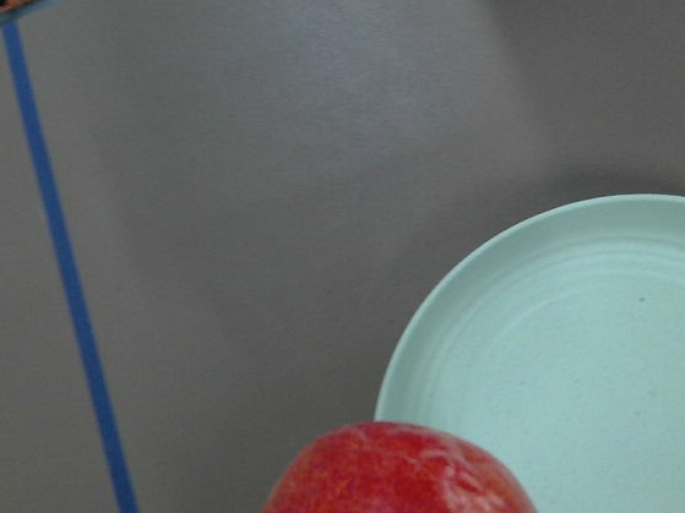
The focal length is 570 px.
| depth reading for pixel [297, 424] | 28.4 centimeters. |
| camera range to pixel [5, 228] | 31.4 centimeters. |
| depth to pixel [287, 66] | 30.2 centimeters. |
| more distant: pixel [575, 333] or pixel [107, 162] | Pixel [107, 162]. |
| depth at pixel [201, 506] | 28.6 centimeters. |
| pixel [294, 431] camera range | 28.4 centimeters. |
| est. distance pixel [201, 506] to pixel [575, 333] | 20.4 centimeters. |
